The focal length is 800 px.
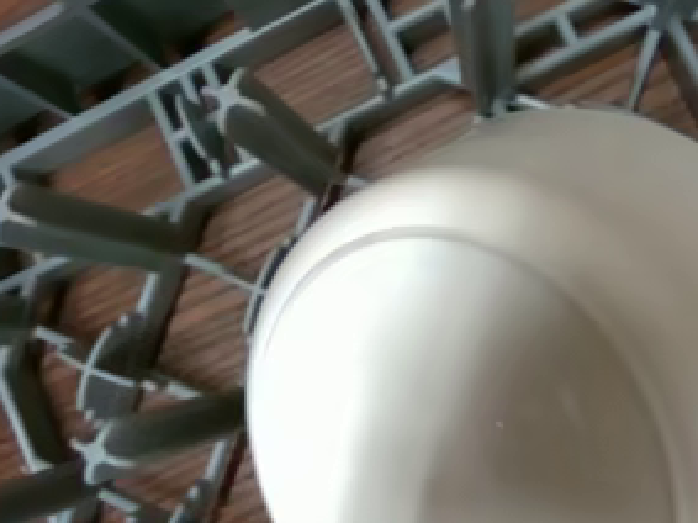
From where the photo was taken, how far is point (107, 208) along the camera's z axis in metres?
0.205

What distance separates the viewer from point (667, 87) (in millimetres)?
221

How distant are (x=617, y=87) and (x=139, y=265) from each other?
144 mm

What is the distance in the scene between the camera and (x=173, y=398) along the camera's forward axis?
0.801 ft

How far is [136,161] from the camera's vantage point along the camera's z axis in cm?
25.5

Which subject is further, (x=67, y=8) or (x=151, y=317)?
(x=151, y=317)

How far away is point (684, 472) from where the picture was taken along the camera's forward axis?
108 mm

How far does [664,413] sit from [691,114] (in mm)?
138

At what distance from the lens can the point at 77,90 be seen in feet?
0.832

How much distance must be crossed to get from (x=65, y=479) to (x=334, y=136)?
12.3 cm

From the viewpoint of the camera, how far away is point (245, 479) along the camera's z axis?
23.7 cm

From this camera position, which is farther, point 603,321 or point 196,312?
point 196,312

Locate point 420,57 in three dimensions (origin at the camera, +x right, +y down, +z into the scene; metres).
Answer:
(0.021, -0.059, 0.236)

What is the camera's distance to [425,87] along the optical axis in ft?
0.754

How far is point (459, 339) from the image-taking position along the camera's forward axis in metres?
0.118

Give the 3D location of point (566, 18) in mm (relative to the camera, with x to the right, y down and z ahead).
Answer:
(60, -67, 220)

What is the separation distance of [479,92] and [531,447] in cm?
11.4

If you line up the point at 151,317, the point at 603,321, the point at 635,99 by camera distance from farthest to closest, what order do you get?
1. the point at 151,317
2. the point at 635,99
3. the point at 603,321

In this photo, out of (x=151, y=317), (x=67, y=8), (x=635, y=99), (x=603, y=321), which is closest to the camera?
(x=603, y=321)

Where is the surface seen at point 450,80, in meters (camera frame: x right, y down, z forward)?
(0.029, -0.051, 0.226)

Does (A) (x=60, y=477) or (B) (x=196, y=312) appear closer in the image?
(A) (x=60, y=477)

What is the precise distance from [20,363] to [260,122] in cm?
13.6

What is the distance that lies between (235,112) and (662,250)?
83 millimetres
